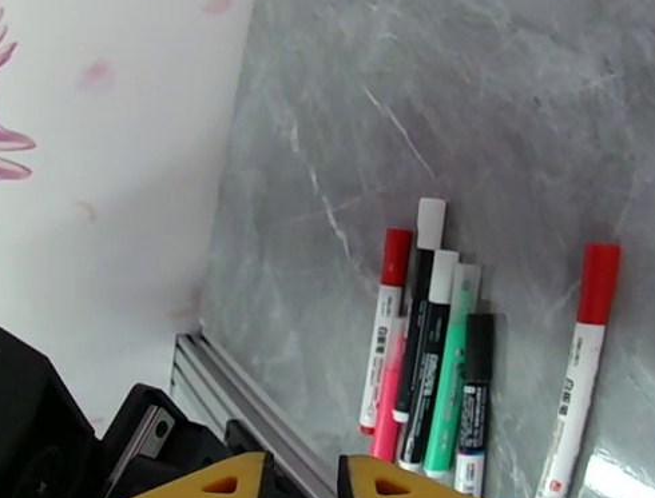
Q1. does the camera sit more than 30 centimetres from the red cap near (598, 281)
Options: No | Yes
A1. No

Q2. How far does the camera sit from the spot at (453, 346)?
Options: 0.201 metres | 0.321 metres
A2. 0.321 metres

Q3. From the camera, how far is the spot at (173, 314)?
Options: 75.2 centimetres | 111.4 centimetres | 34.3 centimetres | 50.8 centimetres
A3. 75.2 centimetres

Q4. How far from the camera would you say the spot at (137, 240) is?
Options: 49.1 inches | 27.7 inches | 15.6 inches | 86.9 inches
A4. 27.7 inches

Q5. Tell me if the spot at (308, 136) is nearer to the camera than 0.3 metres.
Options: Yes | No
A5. No

